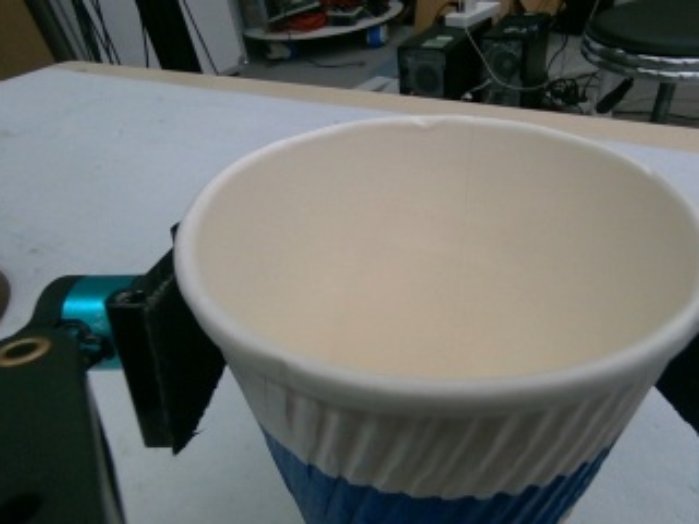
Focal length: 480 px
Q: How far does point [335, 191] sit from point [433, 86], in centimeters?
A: 150.2 centimeters
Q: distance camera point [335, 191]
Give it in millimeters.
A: 96 millimeters
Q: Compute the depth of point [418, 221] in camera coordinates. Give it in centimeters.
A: 10.2 centimeters
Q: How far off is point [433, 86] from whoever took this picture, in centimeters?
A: 147.3 centimeters
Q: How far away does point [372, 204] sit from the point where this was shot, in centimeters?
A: 9.9 centimeters
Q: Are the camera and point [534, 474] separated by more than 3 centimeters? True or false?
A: True
